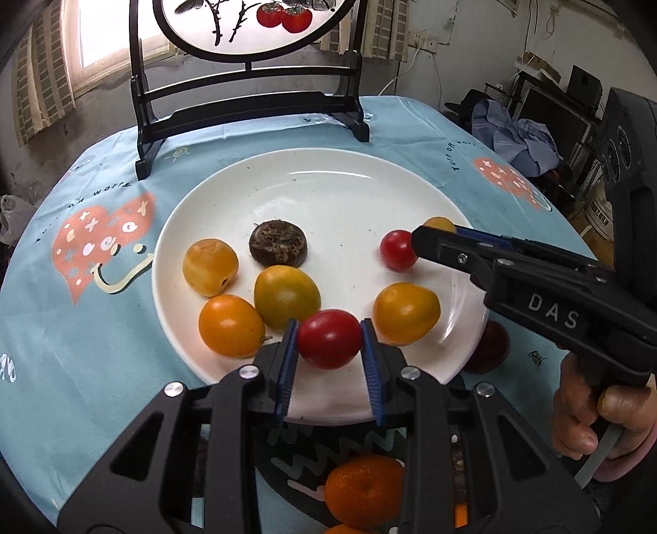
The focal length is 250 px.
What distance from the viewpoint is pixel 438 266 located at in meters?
0.198

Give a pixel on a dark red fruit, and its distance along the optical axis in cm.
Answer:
(492, 345), 13.2 cm

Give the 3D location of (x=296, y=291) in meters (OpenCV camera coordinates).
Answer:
(-0.018, 0.017, 0.138)

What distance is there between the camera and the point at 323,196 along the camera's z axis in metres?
0.249

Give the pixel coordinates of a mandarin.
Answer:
[364,491]

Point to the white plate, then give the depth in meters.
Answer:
[328, 192], 0.252 meters

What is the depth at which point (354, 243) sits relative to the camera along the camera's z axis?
21.1cm

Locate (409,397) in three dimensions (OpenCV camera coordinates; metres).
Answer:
(0.025, 0.043, 0.068)

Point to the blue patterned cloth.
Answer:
[82, 308]

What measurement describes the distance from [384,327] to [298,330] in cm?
5.4

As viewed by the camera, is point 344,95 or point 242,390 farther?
point 344,95

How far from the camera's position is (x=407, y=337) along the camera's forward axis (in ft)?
0.441

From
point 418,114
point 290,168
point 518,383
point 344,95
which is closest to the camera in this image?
point 518,383

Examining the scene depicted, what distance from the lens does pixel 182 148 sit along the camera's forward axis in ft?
1.021

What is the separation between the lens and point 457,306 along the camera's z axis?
16.7 cm

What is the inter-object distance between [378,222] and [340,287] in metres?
0.083

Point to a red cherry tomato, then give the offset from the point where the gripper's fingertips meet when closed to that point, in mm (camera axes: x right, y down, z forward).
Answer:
(328, 347), offset (0, 1, -30)

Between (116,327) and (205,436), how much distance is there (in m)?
0.110

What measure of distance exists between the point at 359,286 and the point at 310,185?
127 mm

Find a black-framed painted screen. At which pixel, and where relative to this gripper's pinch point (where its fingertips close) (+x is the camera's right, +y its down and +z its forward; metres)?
[246, 102], offset (-0.128, -0.281, 0.194)

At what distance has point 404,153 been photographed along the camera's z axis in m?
0.341

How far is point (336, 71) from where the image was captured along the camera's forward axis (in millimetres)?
326

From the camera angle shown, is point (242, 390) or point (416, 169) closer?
point (242, 390)
